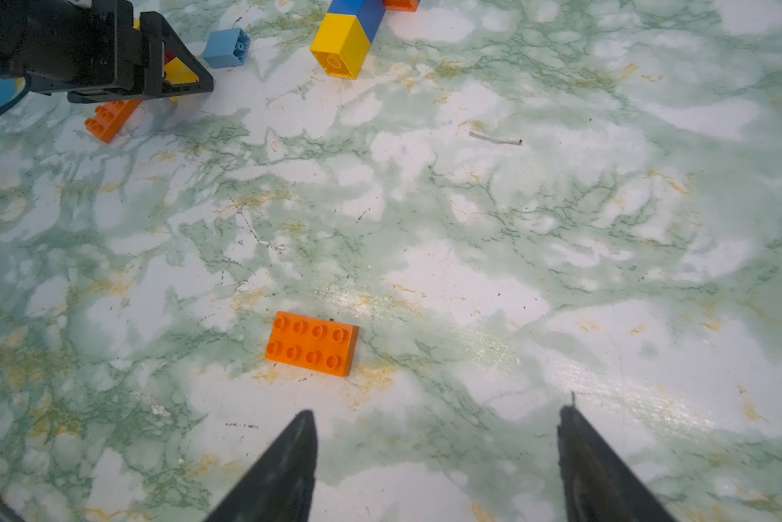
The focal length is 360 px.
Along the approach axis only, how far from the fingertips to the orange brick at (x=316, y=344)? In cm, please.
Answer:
12.5 cm
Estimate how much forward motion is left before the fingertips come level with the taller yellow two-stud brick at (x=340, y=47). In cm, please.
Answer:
27.3 cm
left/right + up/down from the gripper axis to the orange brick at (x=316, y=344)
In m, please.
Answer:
left by 0.083 m, down by 0.092 m
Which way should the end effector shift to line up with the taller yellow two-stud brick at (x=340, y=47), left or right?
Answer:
left
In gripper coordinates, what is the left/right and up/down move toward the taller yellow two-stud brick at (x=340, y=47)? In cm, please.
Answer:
left by 8.0 cm, up by 7.8 cm
